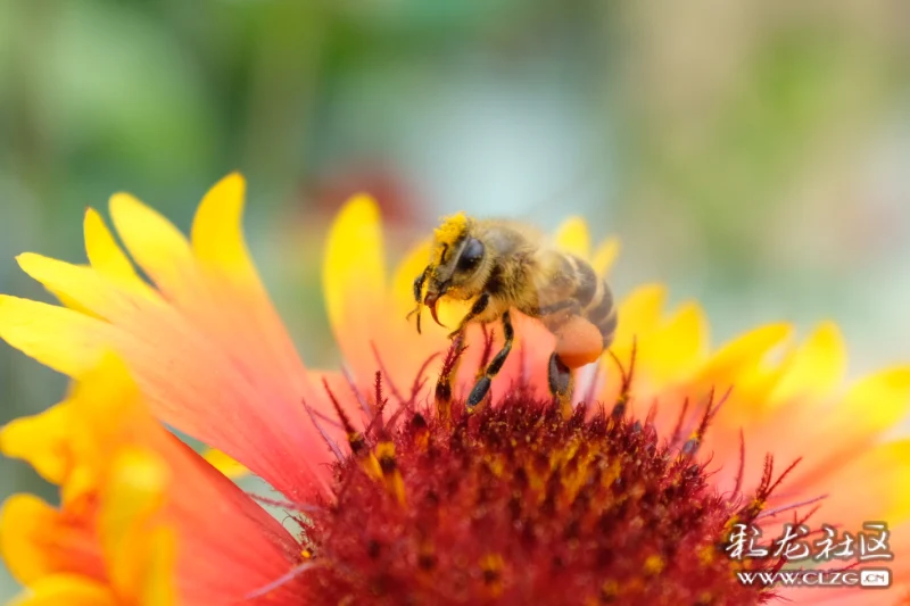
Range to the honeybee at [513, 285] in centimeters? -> around 8.2 cm
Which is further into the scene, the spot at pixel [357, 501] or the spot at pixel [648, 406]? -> the spot at pixel [648, 406]
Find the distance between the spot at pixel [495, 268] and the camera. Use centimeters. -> around 8.2 cm
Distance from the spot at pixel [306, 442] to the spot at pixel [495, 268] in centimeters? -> around 1.5 cm
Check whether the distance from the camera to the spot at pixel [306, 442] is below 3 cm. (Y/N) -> N
